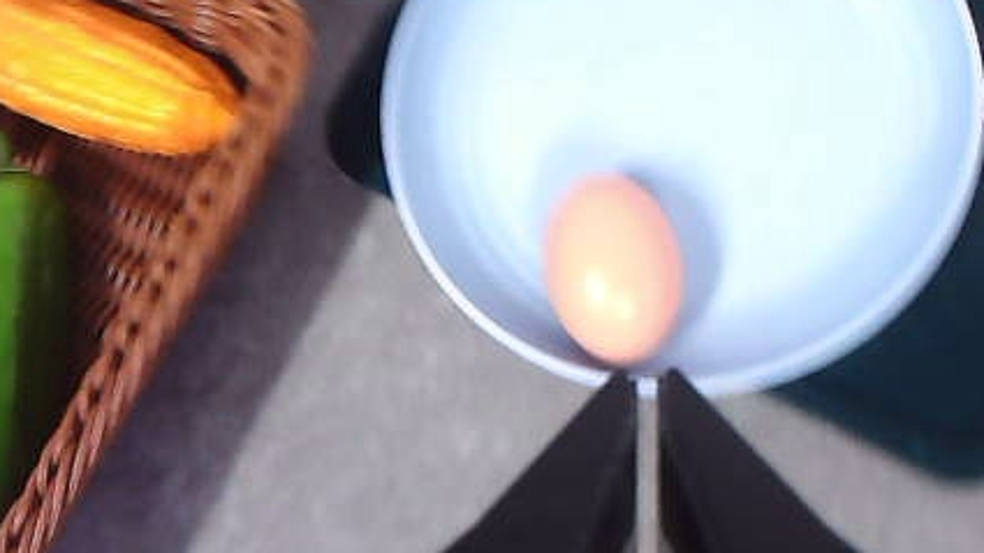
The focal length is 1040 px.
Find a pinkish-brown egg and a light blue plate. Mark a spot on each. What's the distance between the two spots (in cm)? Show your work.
Pinkish-brown egg: at (614, 267), depth ≈ 31.8 cm
Light blue plate: at (698, 8), depth ≈ 38.2 cm
Offset across the image ≈ 9.2 cm
Depth offset = 38.2 − 31.8 = 6.4 cm
Straight-line distance = √(offset across the image² + depth offset²) = √(9.2² + 6.4²) = 11.2 cm
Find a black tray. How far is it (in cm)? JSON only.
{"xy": [955, 385], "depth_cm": 33.5}
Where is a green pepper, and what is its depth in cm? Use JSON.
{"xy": [17, 257], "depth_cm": 34.9}
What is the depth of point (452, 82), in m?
0.38
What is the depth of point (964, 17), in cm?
34.1
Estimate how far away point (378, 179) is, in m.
0.38
